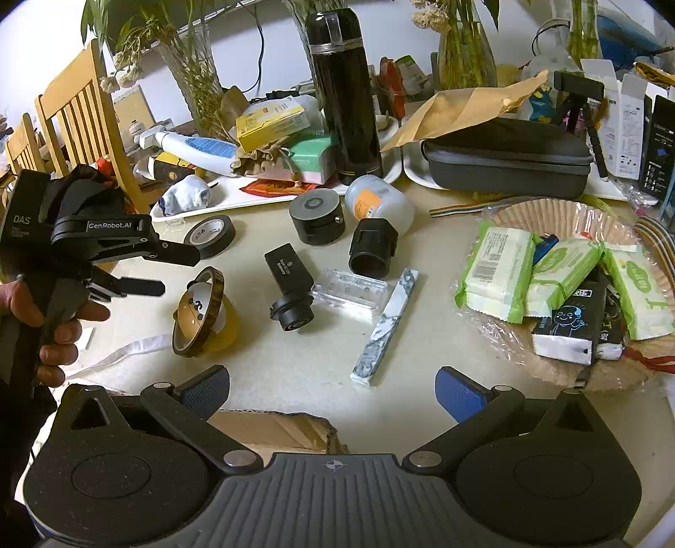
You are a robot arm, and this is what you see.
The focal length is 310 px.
The brown-rimmed tape roll at (203, 314) and the black tape roll at (211, 235): how much farther off is the second one? Tell me briefly.
Answer:
The black tape roll at (211, 235) sits 145 millimetres further back.
